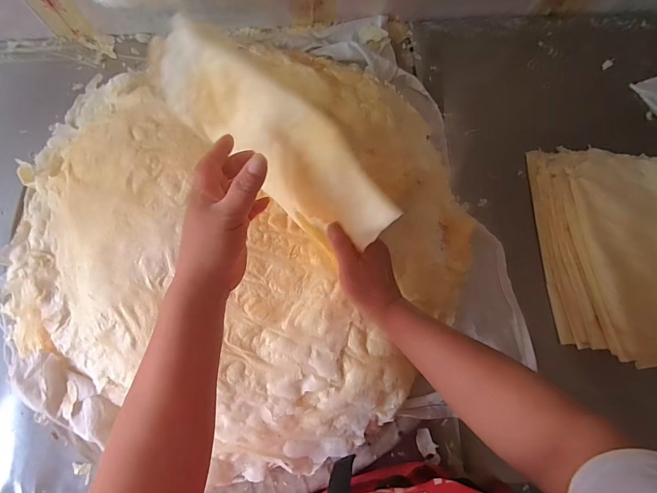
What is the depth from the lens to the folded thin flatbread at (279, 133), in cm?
40.3
